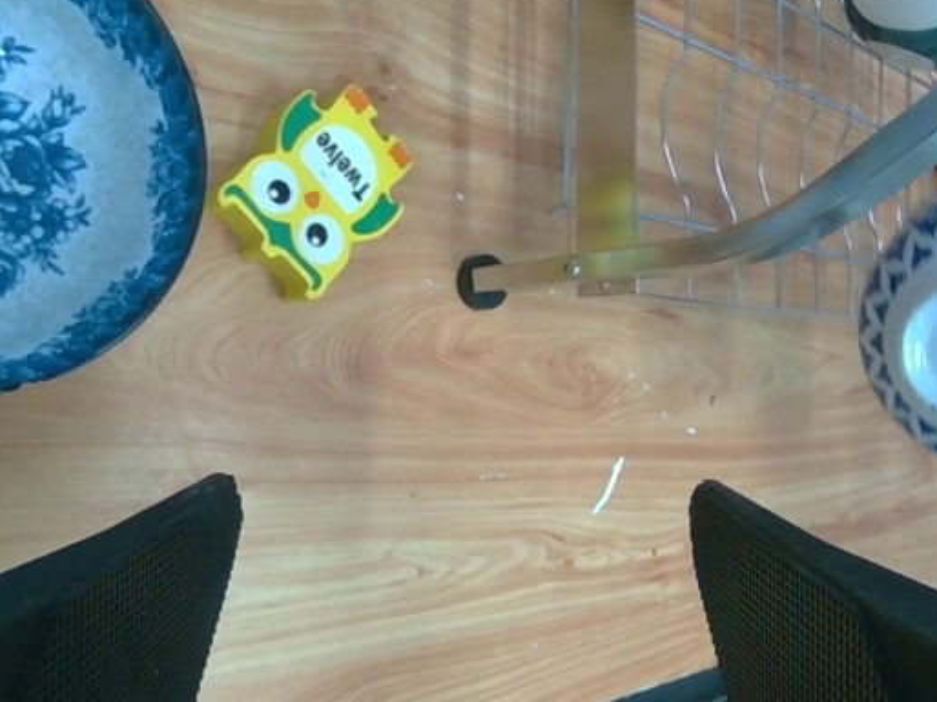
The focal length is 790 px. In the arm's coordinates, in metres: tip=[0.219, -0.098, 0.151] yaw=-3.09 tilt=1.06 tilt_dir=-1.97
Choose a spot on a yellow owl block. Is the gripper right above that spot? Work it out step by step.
Yellow owl block: at (307, 203)
Where the gripper would land: (198, 447)
Offset right in the image ≈ 0.027 m
Offset up in the image ≈ 0.084 m
Image right, in the arm's axes = (cos(yaw), sin(yaw)) = (cos(-3.09), sin(-3.09)) = (-0.999, -0.052)
Image up, in the arm's axes = (-sin(yaw), cos(yaw)) = (0.052, -0.999)
Move = offset right × image right + offset up × image up = 0.027 × (-0.999, -0.052) + 0.084 × (0.052, -0.999) = (-0.023, -0.085) m
Goal = tip + move = (0.219, -0.098) + (-0.023, -0.085) = (0.196, -0.183) m
Length of the move = √((-0.023)² + (-0.085)²) = 0.088 m
Lined up (within 0.02 m)? 0.088 ≥ 0.02, so no
